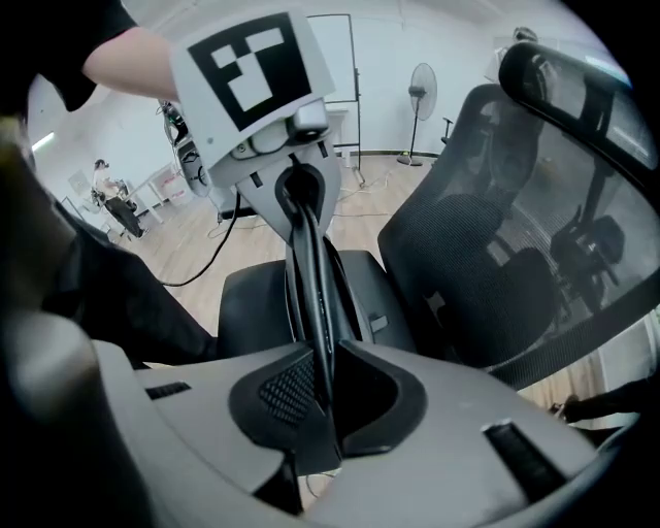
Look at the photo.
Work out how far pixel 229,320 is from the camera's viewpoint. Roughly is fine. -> 0.36 metres
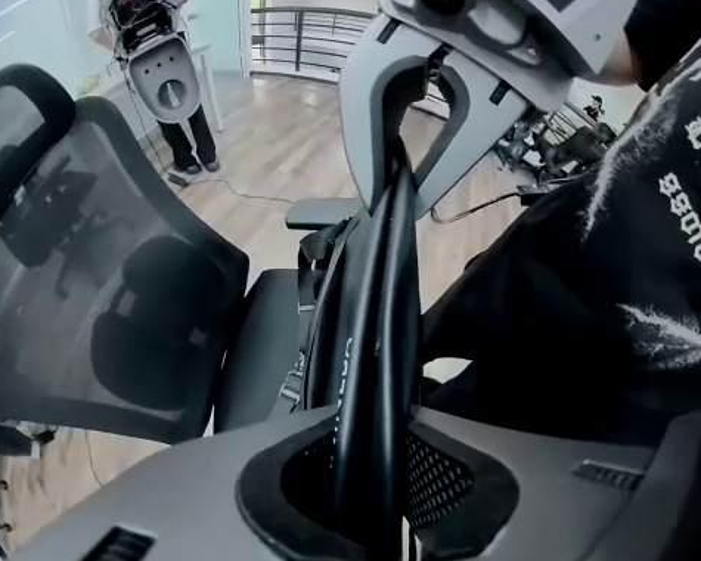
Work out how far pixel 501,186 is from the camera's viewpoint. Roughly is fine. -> 1.75 metres
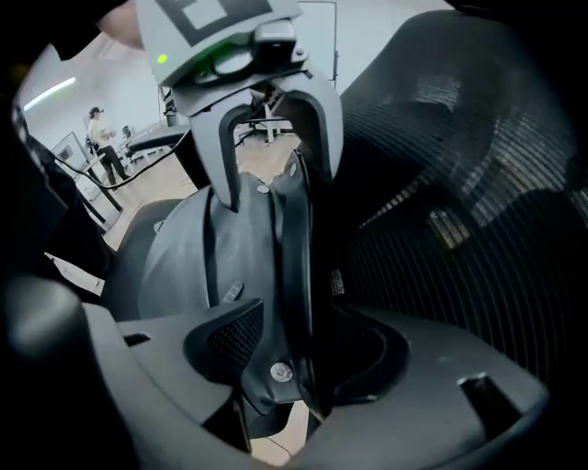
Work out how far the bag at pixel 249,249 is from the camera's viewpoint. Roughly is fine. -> 0.16 metres
